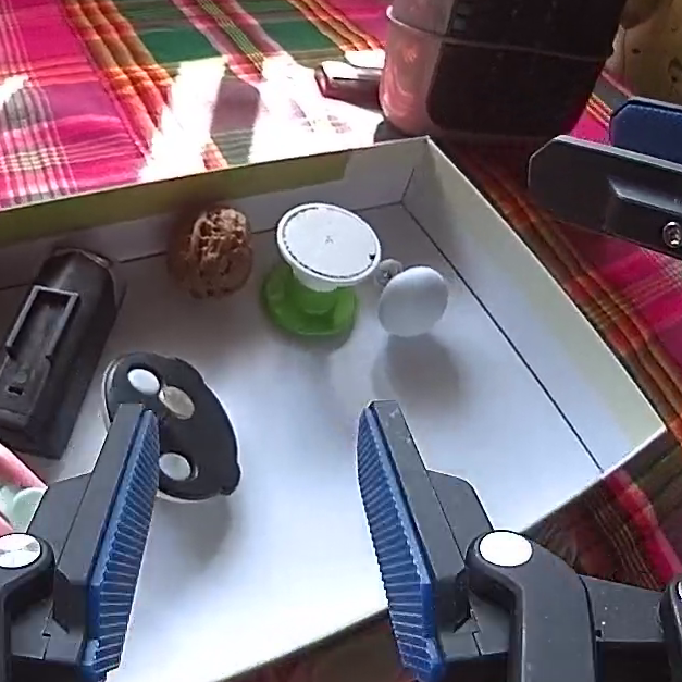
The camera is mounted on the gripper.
Seen from the camera, the plaid cloth lies at a depth of 33.2 cm.
In reality, the white ball near (410, 304) is 2.4 cm wide.
